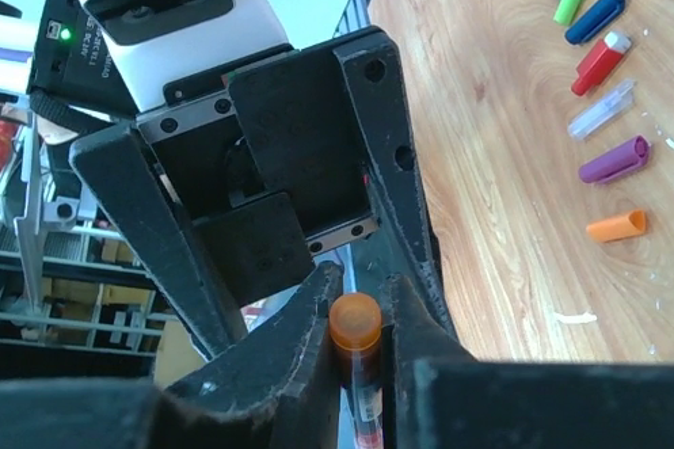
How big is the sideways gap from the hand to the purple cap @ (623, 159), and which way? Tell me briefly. Probably 0.128 metres to the right.
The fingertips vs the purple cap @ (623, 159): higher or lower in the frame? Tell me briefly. The fingertips are lower in the frame.
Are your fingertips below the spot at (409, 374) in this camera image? No.
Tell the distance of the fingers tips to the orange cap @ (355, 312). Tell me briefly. I estimate 0.039 metres.
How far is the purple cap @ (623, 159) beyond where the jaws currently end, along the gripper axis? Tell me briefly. The purple cap @ (623, 159): 0.130 metres.
